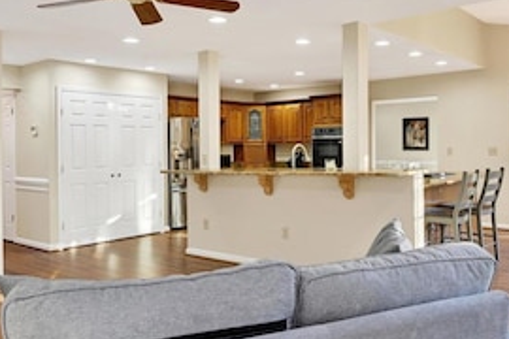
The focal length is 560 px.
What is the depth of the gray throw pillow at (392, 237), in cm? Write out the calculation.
Endpoints: (368, 248), (413, 248)
Physical size ~ 17.7 cm
Apparent size = 413 - 368 = 45 px
Distance = focal length * physical size / apparent size = 560 * 17.7 / 45 = 220.3 cm
